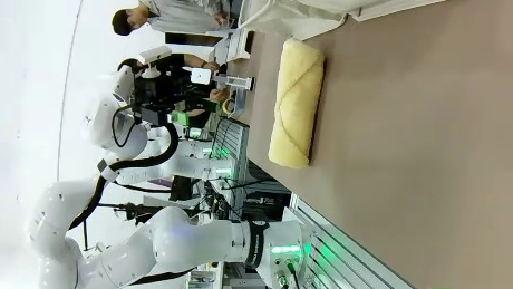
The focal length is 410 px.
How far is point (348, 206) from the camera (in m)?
0.585
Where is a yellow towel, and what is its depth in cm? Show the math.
Position in the image: (300, 76)
Edge pixels: (285, 165), (305, 45)
Apparent size = sqrt((305 - 285)**2 + (165 - 45)**2) = 122 px
True size ~ 21.2 cm
Distance from the camera = focal length * true size / apparent size = 410 * 21.2 / 122 = 71.2 cm
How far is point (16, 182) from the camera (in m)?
4.443
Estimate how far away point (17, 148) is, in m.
4.386
